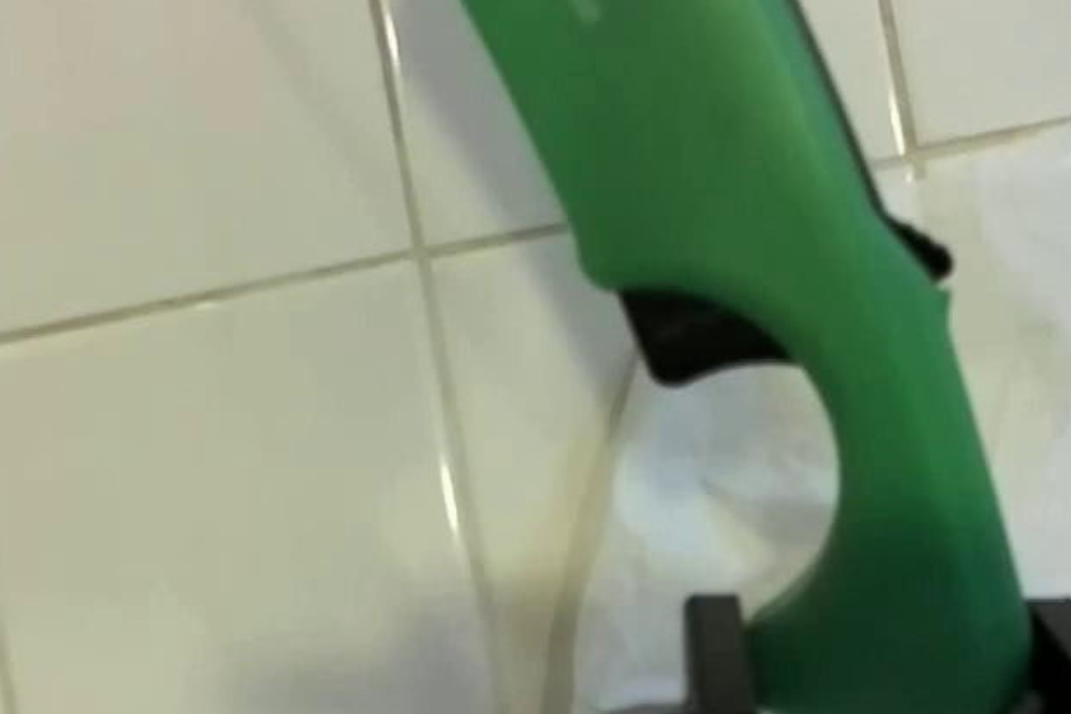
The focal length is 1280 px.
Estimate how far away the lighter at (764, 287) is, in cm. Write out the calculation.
Actual size ~ 3.4 cm
Endpoints: (637, 343), (907, 225)
Size in the image = sqrt((907 - 637)**2 + (343 - 225)**2) = 295 px
Depth = focal length * actual size / size in the image = 1280 * 3.4 / 295 = 14.8 cm
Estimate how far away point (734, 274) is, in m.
0.14
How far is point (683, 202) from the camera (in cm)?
14.4
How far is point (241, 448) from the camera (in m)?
0.29
